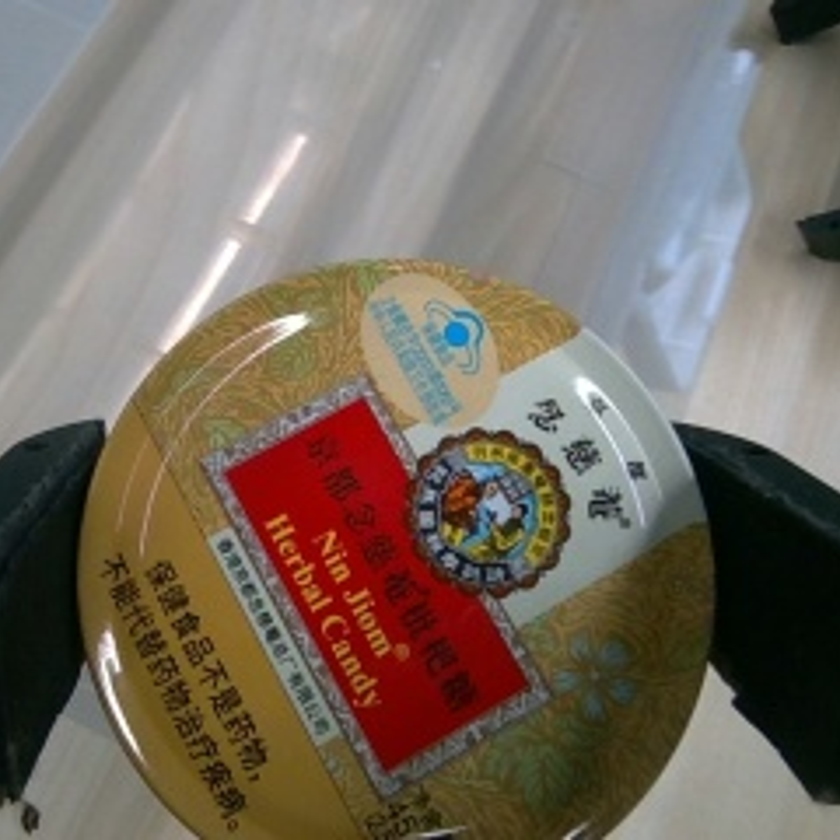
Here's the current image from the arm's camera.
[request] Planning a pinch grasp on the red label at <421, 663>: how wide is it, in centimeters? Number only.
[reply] 1.4
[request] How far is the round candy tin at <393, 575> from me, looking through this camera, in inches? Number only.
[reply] 3.1
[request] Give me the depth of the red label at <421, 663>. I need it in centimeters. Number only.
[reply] 7.7
